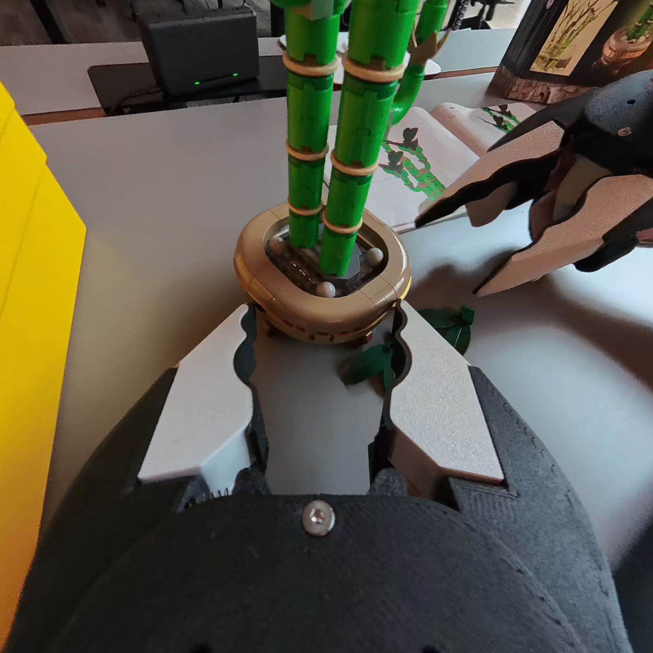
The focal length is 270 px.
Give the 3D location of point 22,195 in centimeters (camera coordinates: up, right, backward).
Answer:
(6.7, -15.4, -13.9)

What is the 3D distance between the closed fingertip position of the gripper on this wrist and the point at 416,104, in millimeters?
389

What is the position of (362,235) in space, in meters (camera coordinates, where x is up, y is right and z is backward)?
(0.057, 0.023, -0.172)

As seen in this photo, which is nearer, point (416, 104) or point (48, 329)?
point (48, 329)

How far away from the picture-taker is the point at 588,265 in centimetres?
19.5

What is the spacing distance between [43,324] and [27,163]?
87 mm

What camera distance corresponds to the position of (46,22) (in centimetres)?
110.7

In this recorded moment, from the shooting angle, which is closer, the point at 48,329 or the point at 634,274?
the point at 48,329

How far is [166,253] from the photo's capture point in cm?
20.5

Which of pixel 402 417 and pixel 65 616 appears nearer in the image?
pixel 65 616

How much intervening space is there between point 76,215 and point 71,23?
3149 millimetres

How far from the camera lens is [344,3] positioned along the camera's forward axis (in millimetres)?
73

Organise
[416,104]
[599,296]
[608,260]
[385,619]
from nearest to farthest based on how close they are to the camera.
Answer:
[385,619] < [608,260] < [599,296] < [416,104]

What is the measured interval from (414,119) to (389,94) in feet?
1.107

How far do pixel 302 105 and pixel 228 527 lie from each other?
11.6cm

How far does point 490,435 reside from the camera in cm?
6.8

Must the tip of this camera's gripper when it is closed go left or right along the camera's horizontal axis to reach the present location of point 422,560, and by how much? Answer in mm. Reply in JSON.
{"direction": "right", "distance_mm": 16}

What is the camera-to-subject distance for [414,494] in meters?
0.070

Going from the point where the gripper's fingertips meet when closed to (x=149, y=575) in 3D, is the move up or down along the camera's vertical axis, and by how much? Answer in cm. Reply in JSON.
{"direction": "down", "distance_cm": 5.4}

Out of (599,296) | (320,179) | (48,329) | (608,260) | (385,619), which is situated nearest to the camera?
(385,619)

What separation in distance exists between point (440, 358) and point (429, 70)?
1.811 feet

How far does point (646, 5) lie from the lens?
0.347m

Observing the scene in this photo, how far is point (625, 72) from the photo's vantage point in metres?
0.405

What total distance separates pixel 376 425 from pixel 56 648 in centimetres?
14.3

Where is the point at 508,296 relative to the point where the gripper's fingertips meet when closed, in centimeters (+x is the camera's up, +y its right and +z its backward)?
(1.0, 15.1, -7.3)

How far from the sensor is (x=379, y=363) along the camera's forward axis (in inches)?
6.82

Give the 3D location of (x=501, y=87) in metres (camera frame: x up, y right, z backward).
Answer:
(0.373, 0.274, -0.428)
